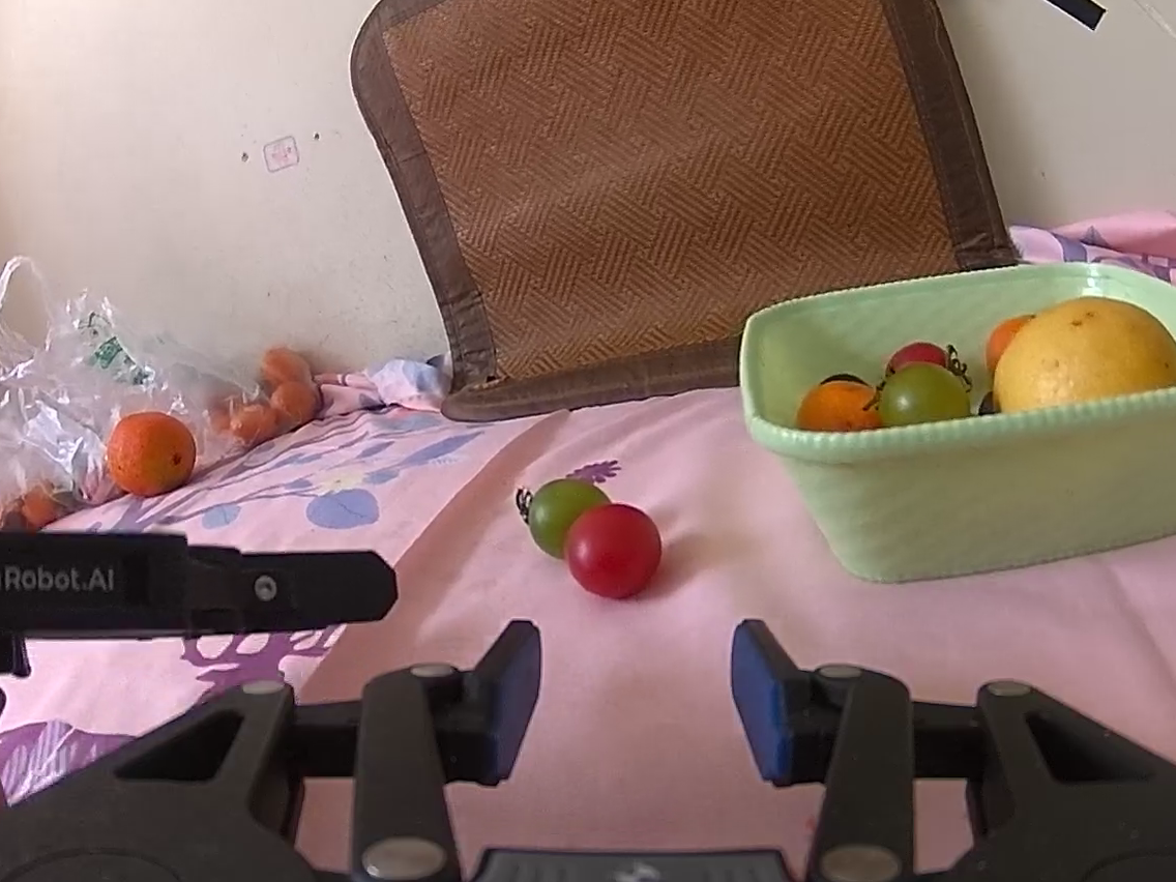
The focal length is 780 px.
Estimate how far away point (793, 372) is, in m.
0.314
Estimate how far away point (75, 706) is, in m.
0.239
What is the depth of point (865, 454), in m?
0.179
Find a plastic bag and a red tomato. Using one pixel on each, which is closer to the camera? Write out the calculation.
Plastic bag: at (13, 451), depth ≈ 51.0 cm
Red tomato: at (611, 550), depth ≈ 23.3 cm
Depths: 23.3 < 51.0
Closer to the camera: red tomato
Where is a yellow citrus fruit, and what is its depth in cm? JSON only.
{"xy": [1089, 349], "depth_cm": 18.2}
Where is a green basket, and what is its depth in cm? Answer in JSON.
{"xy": [979, 494], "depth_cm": 18.5}
